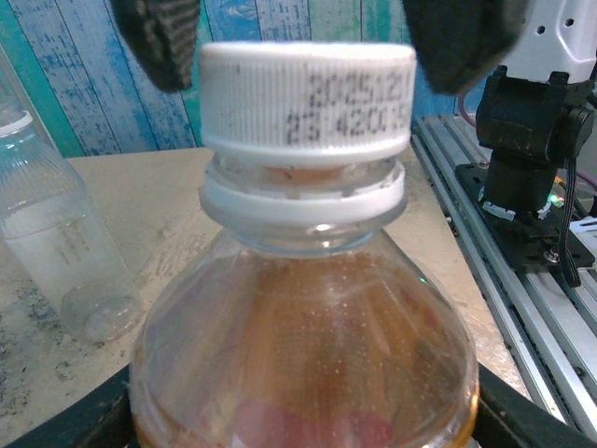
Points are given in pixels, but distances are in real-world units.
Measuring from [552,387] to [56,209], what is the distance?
36.4 cm

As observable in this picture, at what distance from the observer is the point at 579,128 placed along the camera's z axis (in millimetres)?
293

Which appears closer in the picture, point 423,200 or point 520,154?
point 520,154

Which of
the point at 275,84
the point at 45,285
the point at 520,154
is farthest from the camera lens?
the point at 520,154

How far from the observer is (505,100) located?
0.32 metres

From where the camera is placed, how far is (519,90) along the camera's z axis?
0.31 m

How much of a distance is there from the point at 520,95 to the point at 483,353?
21.6cm

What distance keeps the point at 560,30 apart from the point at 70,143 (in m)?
0.81

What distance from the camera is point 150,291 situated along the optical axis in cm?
36.2

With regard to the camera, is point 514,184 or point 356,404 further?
point 514,184

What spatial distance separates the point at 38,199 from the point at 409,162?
0.44 meters

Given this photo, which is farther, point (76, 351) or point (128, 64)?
point (128, 64)

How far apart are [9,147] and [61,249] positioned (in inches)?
2.95

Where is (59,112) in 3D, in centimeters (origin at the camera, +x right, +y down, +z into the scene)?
(-46.5, -21.6, 69.6)

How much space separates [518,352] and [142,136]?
2.303 ft

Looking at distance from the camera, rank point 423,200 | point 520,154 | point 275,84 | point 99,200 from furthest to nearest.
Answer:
point 99,200, point 423,200, point 520,154, point 275,84

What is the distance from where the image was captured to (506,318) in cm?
30.5

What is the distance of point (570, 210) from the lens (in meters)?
0.34

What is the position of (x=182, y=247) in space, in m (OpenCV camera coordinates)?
(-0.135, 0.027, 0.416)

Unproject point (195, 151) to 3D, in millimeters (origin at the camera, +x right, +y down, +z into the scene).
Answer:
(-184, -128, 639)

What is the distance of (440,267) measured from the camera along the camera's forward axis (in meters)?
0.35

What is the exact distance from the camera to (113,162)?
63.8 cm

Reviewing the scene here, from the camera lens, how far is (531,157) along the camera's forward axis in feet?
1.07
